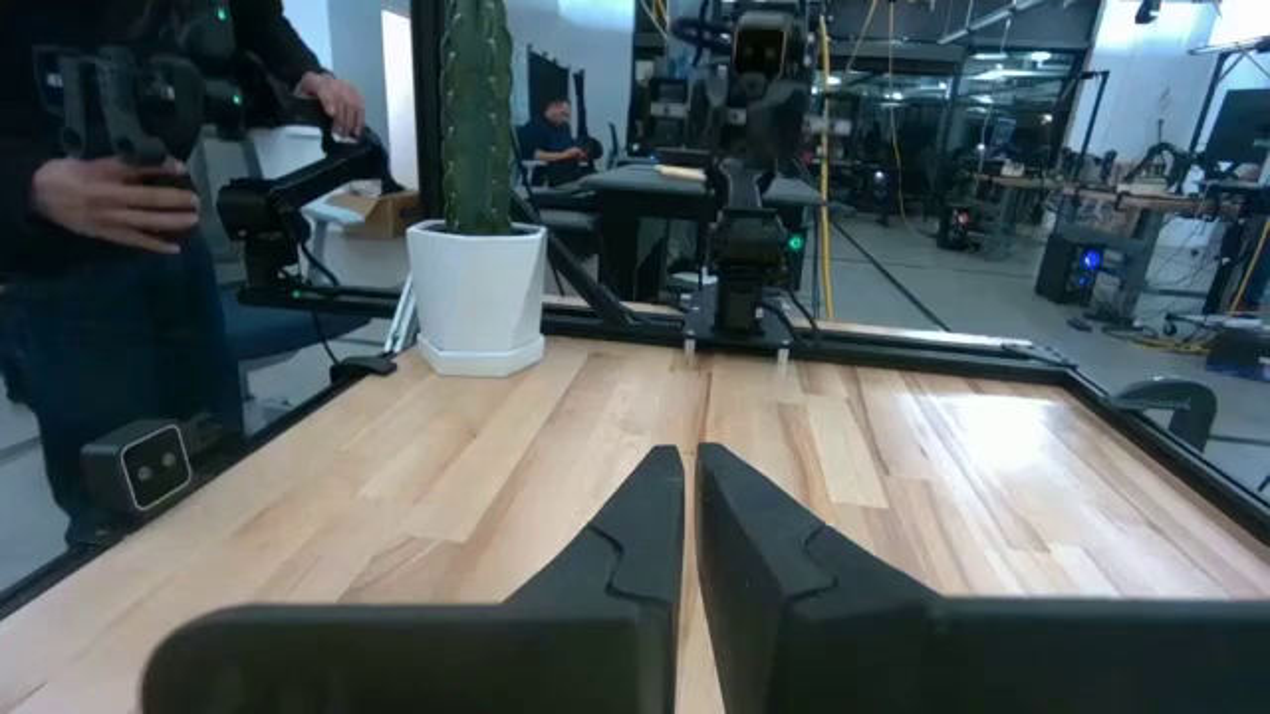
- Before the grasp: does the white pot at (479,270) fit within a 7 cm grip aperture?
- No.
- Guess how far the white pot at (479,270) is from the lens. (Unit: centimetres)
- Estimated at 60.0 cm.
